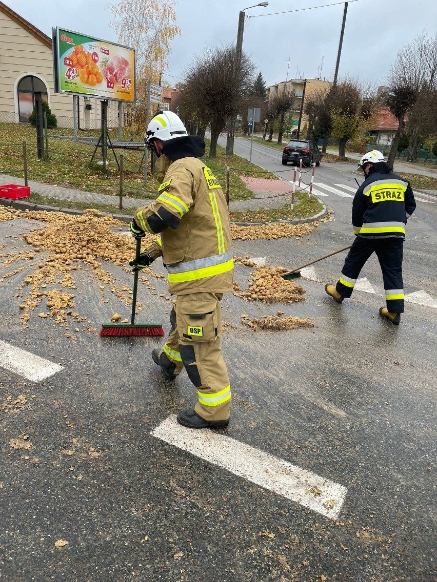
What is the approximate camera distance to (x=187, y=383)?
351cm

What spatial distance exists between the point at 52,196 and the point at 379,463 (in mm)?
9510

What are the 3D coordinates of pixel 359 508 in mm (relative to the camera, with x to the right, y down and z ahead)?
(797, 1235, 2389)

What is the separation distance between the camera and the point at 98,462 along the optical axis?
99.5 inches

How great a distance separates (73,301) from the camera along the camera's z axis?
4.78 m

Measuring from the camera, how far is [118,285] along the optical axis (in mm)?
5414

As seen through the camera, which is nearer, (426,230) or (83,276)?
(83,276)

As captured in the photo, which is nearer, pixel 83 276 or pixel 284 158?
pixel 83 276

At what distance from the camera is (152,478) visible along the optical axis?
2.46 metres

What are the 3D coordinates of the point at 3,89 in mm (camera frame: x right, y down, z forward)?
(-13263, -12471, 26078)

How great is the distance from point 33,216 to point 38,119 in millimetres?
6631

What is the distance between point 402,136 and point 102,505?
49.5m

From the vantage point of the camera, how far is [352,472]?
2.67m

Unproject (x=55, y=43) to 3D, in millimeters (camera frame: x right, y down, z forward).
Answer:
(-5764, -8750, 14891)

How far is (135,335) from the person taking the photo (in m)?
4.16

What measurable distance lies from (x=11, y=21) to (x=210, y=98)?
1285 centimetres

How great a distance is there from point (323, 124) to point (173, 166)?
42785 mm

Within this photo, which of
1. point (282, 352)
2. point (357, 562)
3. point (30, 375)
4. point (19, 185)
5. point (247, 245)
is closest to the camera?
point (357, 562)

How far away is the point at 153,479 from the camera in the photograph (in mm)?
2451

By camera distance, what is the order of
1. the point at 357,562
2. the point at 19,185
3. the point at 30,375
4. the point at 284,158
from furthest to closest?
the point at 284,158
the point at 19,185
the point at 30,375
the point at 357,562

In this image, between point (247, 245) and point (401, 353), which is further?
point (247, 245)

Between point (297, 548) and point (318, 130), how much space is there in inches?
1942

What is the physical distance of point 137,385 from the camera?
3379 mm
